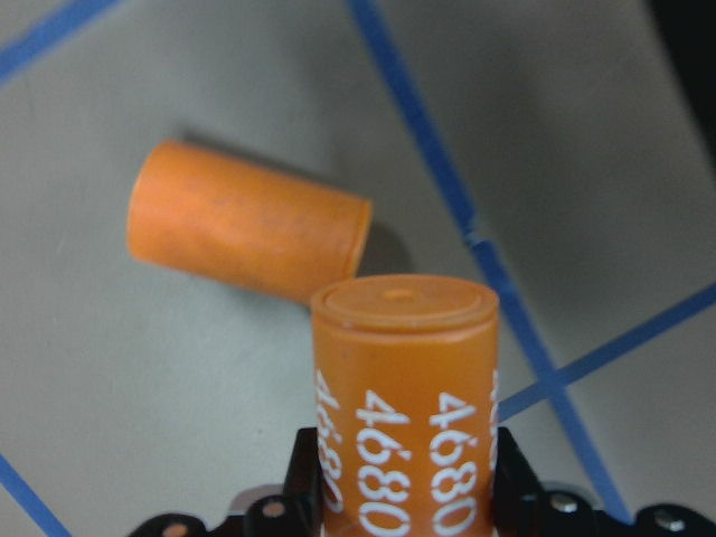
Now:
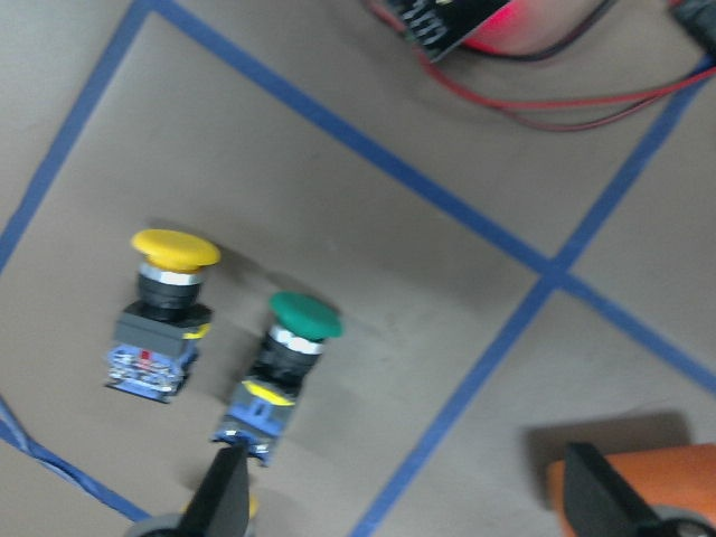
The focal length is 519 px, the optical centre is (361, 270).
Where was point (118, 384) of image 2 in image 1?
out of view
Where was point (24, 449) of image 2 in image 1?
out of view
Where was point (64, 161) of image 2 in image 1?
out of view
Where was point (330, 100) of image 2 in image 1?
out of view
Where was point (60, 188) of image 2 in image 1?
out of view
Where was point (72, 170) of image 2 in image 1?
out of view
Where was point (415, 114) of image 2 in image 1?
out of view
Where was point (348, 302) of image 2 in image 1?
out of view
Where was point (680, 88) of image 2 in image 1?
out of view
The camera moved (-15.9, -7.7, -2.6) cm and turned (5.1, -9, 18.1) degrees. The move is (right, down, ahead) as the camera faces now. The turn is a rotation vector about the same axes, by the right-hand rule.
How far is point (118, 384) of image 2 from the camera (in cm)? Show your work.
In image 1: out of view, so can't triangulate
Depth by eye ≈ 24.5 cm
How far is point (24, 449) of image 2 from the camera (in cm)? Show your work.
In image 1: out of view, so can't triangulate
Depth by eye ≈ 28.5 cm
